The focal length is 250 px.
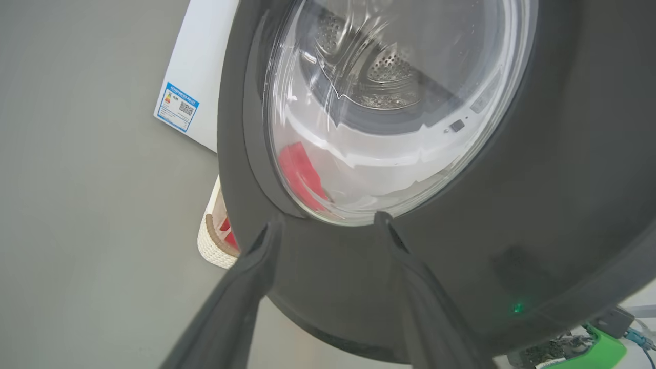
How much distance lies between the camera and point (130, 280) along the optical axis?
42.2cm

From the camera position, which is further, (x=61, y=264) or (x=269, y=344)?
(x=269, y=344)

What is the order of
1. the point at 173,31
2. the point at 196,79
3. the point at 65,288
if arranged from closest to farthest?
the point at 65,288
the point at 196,79
the point at 173,31

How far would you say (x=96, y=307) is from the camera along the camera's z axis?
37.7 cm

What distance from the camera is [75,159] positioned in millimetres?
442

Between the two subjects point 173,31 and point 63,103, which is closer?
point 63,103

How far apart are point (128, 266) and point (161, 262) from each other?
0.170ft

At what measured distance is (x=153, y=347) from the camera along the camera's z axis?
0.396 metres

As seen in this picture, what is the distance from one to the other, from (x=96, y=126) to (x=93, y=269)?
287 millimetres

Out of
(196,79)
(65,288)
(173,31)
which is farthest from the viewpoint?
(173,31)

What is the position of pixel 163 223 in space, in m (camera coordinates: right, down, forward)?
(-0.334, 0.088, 0.497)

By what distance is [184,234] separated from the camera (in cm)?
51.5

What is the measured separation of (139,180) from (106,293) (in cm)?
21.6

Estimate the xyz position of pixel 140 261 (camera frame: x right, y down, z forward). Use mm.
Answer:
(-342, 148, 444)

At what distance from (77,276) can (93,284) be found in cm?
2.6

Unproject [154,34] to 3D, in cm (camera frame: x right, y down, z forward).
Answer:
(-48.4, -40.6, 66.8)

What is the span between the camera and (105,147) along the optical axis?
1.589 ft

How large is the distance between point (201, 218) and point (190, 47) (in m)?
0.345

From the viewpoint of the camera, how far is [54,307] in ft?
1.127

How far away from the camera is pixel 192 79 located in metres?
0.479

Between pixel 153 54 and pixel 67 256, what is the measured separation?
0.529 metres

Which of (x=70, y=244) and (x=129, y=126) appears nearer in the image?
(x=70, y=244)

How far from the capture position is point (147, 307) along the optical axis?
41.9 cm
